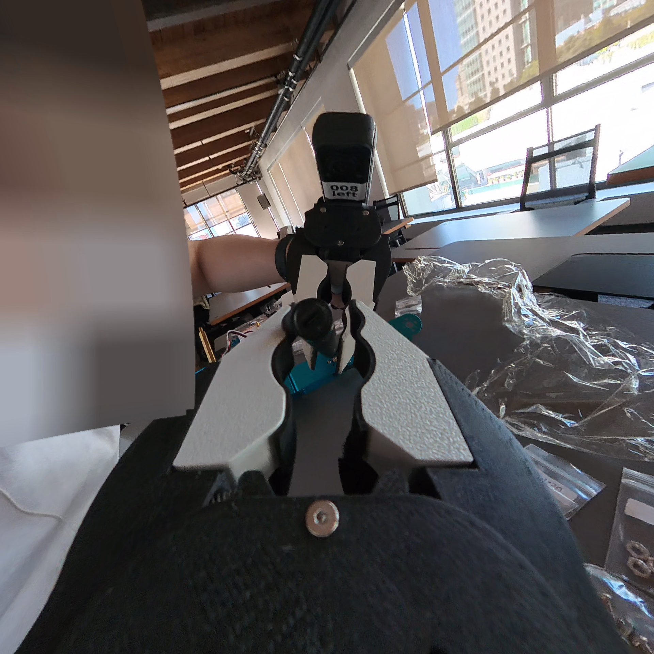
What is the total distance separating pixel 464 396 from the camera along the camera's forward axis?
0.08 metres

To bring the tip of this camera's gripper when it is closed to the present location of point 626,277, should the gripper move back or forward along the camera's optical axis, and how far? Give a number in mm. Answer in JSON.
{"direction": "forward", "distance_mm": 143}

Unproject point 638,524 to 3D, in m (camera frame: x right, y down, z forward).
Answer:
(0.153, 0.097, 0.135)

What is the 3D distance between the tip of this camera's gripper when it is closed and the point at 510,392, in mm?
182

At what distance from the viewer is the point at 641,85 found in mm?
2144

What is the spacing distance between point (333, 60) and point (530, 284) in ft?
18.14

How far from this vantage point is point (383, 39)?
3.51m

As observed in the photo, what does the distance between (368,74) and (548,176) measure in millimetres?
3383

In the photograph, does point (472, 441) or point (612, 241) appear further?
point (612, 241)

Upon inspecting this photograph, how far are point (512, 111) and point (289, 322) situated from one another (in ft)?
13.47

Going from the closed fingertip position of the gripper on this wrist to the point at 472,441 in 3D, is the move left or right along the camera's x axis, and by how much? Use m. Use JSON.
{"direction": "right", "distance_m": 0.037}

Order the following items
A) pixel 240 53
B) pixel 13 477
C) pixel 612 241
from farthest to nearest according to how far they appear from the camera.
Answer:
pixel 240 53 > pixel 612 241 > pixel 13 477

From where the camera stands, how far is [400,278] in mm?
557

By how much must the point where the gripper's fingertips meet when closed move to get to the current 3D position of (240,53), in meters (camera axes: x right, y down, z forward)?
(-1.074, -3.373, 3.250)

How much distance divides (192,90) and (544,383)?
534.0 centimetres

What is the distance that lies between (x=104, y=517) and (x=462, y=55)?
14.583 feet

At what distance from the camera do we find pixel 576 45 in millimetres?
2289

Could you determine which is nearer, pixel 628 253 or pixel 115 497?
pixel 115 497

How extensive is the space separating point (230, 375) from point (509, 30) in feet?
13.53

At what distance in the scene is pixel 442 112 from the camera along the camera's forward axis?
345.4cm

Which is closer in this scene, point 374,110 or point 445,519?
point 445,519

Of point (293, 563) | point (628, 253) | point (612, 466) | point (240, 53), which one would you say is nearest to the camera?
point (293, 563)

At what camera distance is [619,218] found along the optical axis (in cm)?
239.6

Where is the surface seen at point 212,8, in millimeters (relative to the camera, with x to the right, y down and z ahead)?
(-1042, -2905, 2502)

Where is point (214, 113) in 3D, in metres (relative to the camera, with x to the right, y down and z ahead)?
(-1.859, -3.519, 4.531)

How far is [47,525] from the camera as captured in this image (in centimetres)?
23.4

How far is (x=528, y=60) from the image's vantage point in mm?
2573
